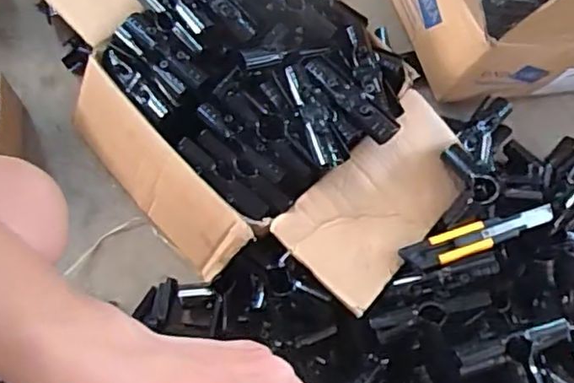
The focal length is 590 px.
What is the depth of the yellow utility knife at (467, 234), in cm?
67.8
